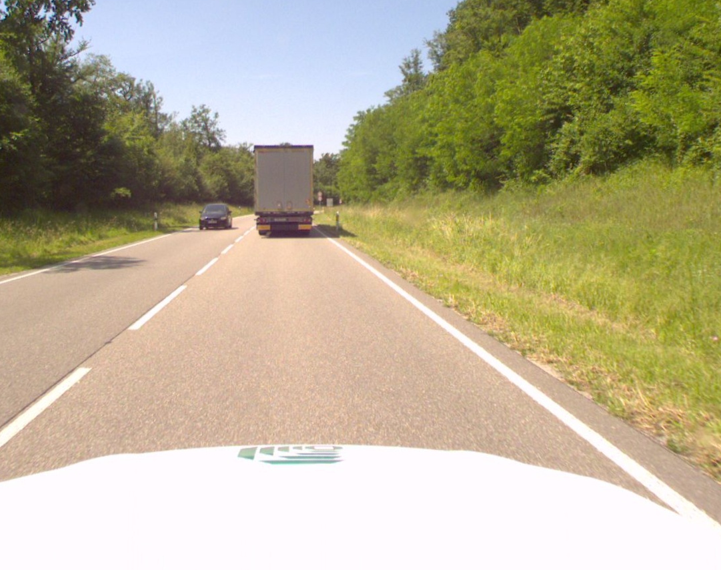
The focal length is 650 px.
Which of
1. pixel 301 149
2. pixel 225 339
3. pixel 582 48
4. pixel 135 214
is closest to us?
pixel 225 339

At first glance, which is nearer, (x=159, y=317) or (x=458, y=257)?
(x=159, y=317)

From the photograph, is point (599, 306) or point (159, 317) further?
point (599, 306)

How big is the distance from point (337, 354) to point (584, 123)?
18308 mm

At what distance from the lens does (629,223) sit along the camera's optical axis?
15.1m

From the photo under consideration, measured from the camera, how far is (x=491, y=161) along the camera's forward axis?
1163 inches

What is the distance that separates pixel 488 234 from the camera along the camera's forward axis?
1752cm

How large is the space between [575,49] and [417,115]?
80.5 ft

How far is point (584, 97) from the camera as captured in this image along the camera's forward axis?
2157 cm

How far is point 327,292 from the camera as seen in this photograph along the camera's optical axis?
11.0 metres

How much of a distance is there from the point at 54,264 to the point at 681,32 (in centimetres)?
1924

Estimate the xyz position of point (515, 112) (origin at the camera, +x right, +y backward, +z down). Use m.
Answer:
(5.66, -24.50, -6.45)

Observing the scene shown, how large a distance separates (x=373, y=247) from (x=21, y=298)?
1246cm

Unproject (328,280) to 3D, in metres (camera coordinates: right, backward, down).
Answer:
(-0.69, -12.61, -0.12)

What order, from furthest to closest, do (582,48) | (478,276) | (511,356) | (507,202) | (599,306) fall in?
(507,202)
(582,48)
(478,276)
(599,306)
(511,356)

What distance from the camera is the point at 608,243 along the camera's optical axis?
13780 millimetres

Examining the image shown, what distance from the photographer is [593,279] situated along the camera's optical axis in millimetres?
10047

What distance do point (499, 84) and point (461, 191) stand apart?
10.4 meters

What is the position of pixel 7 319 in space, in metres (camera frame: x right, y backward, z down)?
(-4.79, -8.35, 0.47)

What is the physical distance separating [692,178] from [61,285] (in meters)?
13.8

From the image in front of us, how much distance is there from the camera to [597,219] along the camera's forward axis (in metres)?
16.5

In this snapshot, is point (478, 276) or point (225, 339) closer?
point (225, 339)

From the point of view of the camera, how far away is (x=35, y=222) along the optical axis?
2671cm
